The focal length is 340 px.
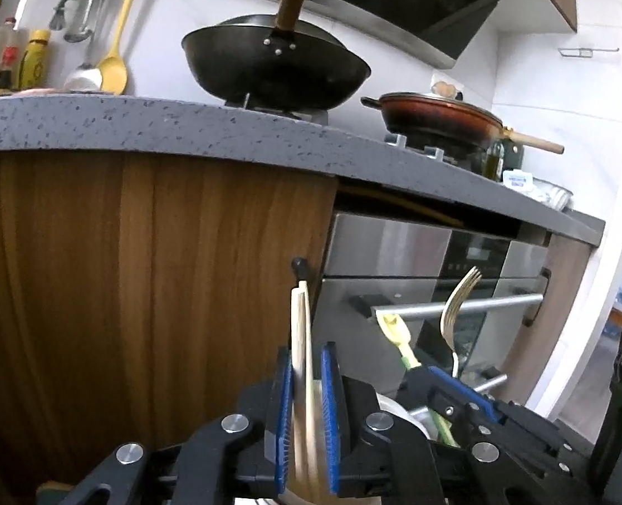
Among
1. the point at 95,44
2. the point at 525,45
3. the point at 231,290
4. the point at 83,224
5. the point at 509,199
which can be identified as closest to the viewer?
the point at 83,224

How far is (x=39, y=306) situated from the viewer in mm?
250

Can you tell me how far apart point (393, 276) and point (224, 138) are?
0.28 meters

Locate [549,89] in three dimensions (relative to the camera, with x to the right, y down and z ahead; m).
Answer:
(0.901, -0.634, 0.963)

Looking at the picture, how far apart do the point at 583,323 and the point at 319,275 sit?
3.433 feet

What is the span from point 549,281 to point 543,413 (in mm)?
617

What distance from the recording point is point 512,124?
3.727 feet

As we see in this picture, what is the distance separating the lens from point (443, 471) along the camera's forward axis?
0.206 ft

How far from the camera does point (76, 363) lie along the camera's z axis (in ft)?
0.93

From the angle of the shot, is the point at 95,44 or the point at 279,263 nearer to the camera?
the point at 279,263

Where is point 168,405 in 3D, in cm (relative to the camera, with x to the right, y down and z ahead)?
(-16.8, 17.8, 35.0)

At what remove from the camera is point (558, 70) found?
912 millimetres

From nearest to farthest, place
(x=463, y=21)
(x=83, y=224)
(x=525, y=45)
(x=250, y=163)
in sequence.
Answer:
(x=83, y=224) → (x=250, y=163) → (x=463, y=21) → (x=525, y=45)

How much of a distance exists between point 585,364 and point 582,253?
0.54 m

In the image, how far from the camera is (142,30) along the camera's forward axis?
2.055ft

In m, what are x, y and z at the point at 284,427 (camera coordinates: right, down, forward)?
(-0.007, 0.043, 0.077)

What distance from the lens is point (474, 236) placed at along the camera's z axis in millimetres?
502

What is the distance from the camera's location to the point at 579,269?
0.84 m

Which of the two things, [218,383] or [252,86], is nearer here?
[218,383]

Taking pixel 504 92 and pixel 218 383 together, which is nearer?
pixel 218 383

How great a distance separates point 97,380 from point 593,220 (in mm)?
1310

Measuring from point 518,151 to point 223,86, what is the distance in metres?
1.06

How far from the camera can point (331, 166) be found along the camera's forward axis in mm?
316
